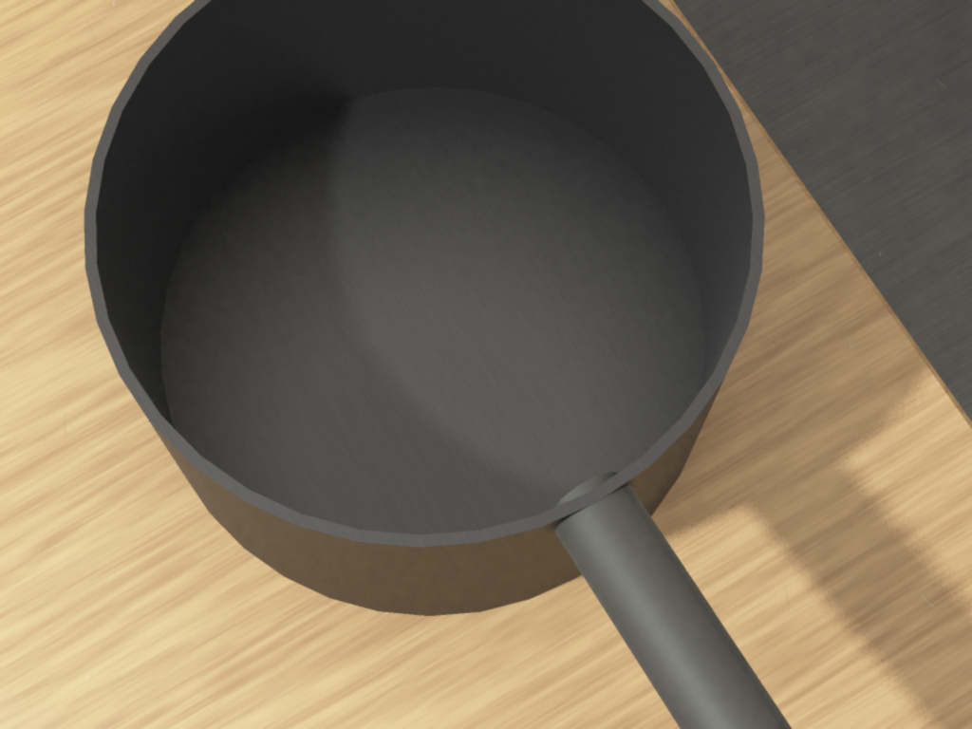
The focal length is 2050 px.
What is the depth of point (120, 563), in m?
0.582
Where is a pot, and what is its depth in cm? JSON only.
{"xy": [439, 300], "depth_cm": 60.2}
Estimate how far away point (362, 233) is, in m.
0.609
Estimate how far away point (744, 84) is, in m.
1.375
